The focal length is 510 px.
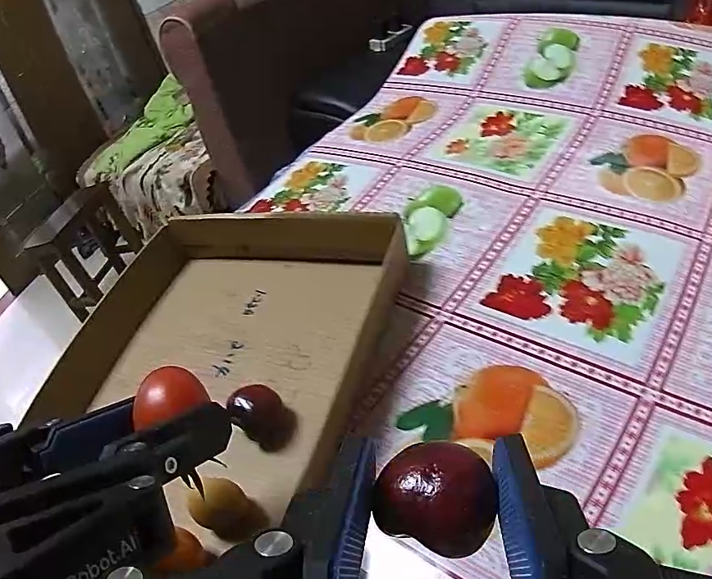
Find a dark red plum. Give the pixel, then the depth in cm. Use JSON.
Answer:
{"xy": [435, 498], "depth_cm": 10.0}

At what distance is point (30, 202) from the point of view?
2.579 meters

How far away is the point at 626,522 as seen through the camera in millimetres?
165

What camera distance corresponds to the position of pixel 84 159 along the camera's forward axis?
9.145ft

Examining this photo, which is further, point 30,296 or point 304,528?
point 30,296

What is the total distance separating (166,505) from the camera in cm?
10.4

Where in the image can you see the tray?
(368, 287)

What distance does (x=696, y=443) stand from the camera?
0.175 metres

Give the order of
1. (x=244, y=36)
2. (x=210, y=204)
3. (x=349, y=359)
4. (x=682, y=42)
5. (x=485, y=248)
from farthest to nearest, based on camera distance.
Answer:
(x=210, y=204), (x=244, y=36), (x=682, y=42), (x=485, y=248), (x=349, y=359)

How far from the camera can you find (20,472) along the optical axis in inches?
5.66

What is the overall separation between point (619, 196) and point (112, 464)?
0.321m

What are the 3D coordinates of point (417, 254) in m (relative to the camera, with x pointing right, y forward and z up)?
(0.039, 0.326, 0.023)

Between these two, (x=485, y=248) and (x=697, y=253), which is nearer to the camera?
(x=697, y=253)

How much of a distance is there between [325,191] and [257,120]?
1.065 meters

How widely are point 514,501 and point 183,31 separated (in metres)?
1.341

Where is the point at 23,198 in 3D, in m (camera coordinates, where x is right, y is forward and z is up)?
(-2.028, 2.534, 0.562)

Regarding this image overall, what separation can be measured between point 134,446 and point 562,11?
4.911 feet

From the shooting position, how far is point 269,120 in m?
1.391

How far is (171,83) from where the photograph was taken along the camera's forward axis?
2306 mm
